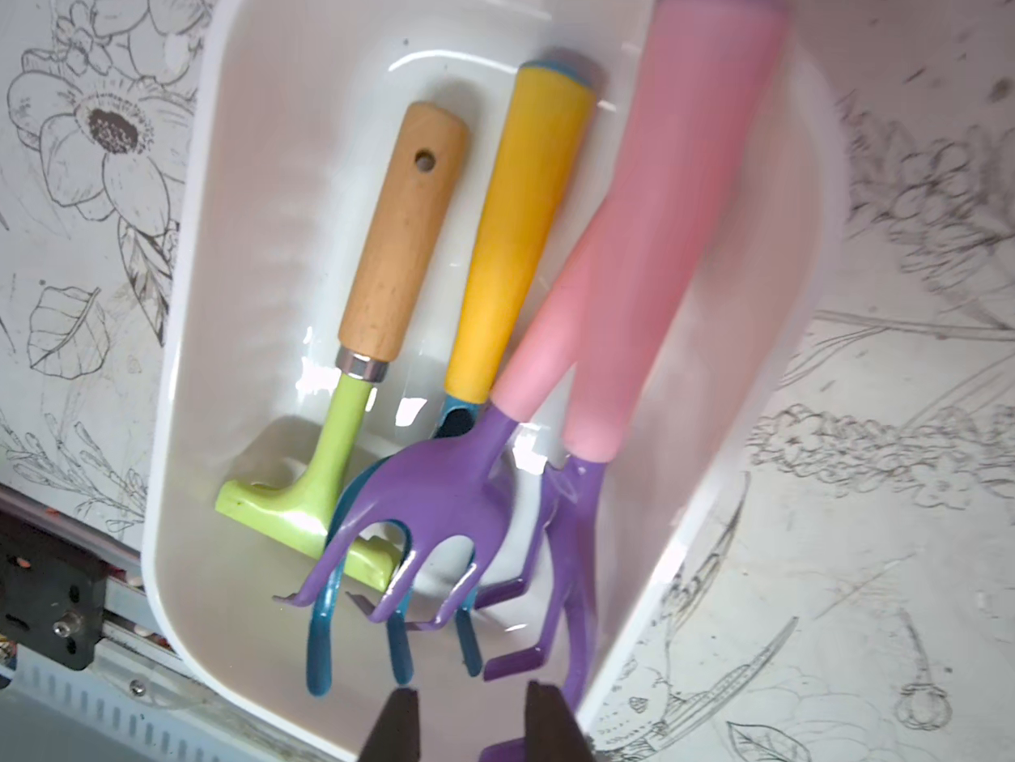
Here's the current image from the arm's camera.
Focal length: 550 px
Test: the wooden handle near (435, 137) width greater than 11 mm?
Yes

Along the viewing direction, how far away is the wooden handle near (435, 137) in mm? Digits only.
176

